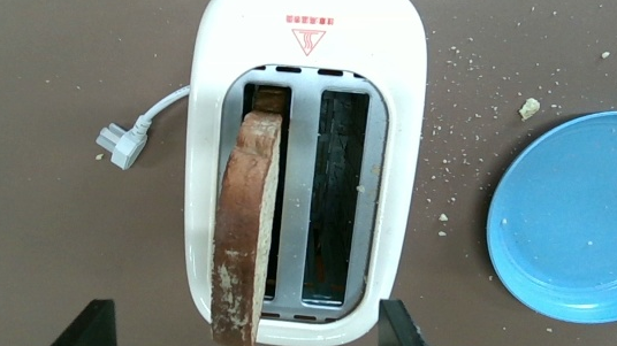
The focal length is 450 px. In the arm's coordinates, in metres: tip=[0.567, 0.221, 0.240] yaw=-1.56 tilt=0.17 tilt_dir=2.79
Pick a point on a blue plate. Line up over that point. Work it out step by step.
Blue plate: at (565, 207)
Spot straight below the gripper: (254, 278)
Gap right in the picture ≈ 0.259 m
Gap up in the picture ≈ -0.066 m (as if seen from straight overhead; perspective puts the point's pixel above the landing spot)
Picture right, in the arm's axes = (cos(yaw), sin(yaw)) = (cos(-1.56), sin(-1.56)) = (0.011, -1.000)
Picture up, in the arm's axes = (-sin(yaw), cos(yaw)) = (1.000, 0.011)
Move = gap right * picture right + gap up * picture up = 0.259 * (0.011, -1.000) + (-0.066) * (1.000, 0.011) = (-0.063, -0.260) m
Target = tip + move = (0.567, 0.221) + (-0.063, -0.260) = (0.504, -0.039) m
Distance to move = sqrt((-0.063)^2 + (-0.260)^2) = 0.268 m
Lined up before moving (within 0.02 m)? 0.268 >= 0.02, so no
